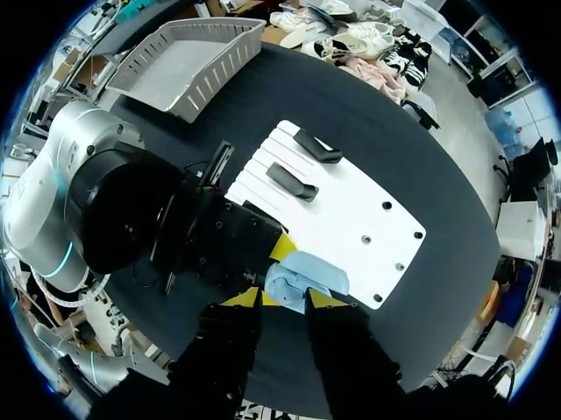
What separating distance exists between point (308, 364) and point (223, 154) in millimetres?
357

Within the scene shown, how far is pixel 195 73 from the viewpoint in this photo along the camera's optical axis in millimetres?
178

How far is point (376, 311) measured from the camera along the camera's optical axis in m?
0.257

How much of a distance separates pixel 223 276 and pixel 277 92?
0.290m

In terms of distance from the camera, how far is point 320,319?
0.080m

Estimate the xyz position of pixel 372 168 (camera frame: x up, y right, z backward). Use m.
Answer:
(0.079, 0.135, -0.254)

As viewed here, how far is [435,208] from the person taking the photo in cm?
25.2

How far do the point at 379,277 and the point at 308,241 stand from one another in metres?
0.129

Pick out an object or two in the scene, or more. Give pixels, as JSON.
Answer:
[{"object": "earbud case", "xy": [303, 275]}]

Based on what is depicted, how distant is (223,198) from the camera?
120mm

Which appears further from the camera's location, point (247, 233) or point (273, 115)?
point (273, 115)

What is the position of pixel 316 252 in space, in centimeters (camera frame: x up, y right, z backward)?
(-4.6, 4.4, -25.1)

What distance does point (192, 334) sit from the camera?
266mm

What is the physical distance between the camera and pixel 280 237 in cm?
12.0

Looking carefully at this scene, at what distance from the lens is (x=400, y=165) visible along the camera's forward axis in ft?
0.830

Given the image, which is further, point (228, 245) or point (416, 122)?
point (416, 122)

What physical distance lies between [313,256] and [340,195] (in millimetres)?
164

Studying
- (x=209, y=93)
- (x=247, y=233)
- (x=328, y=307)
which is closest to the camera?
(x=328, y=307)
